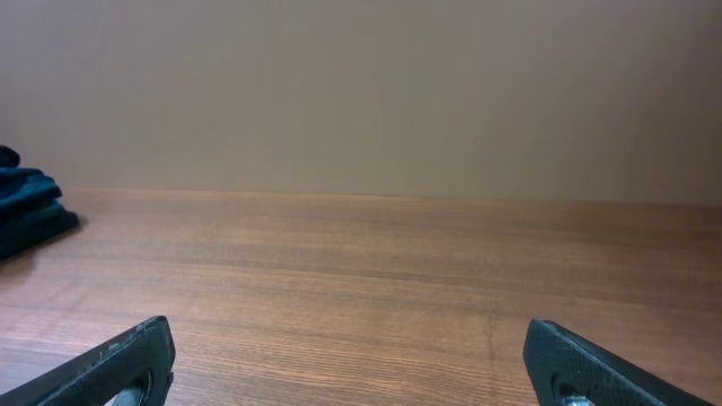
Measured from the camera, point (56, 38) is 598 millimeters away.
The distance separating point (293, 321) and point (688, 97) is roughly 593 millimeters.
Between point (413, 321) and point (681, 41), the greater distance from the camera belongs to point (681, 41).
Seen from the camera, point (437, 179) lies at a depth of 608 millimeters.
Comparing point (533, 257) and point (293, 321), the more distant object is point (533, 257).
From the viewpoint of this photo, point (688, 97) is 495 millimeters away.
